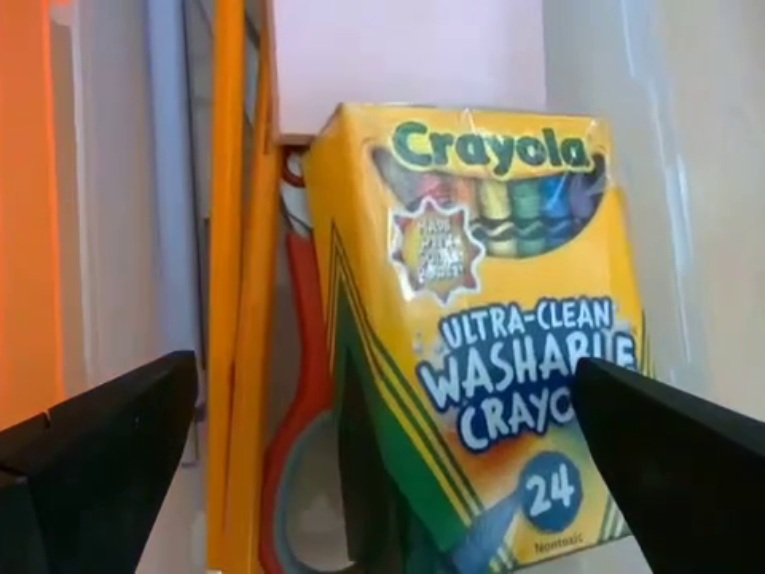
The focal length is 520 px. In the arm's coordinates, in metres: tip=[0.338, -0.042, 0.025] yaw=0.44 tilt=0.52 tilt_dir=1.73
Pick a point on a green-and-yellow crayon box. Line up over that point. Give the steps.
Green-and-yellow crayon box: at (467, 206)
Going straight down, the gripper lands at: (386, 382)
Gap right in the picture ≈ 0.014 m
Gap up in the picture ≈ 0.034 m
Picture right, in the arm's axes = (cos(yaw), sin(yaw)) = (cos(0.44), sin(0.44)) = (0.905, 0.426)
Picture up, in the arm's axes = (-sin(yaw), cos(yaw)) = (-0.426, 0.905)
Move = gap right × picture right + gap up × picture up = 0.014 × (0.905, 0.426) + 0.034 × (-0.426, 0.905) = (-0.002, 0.037) m
New position = tip + move = (0.338, -0.042) + (-0.002, 0.037) = (0.336, -0.005) m
Length of the move = √((-0.002)² + 0.037²) = 0.037 m
Lined up to begin with (within 0.02 m)? 0.037 ≥ 0.02, so no
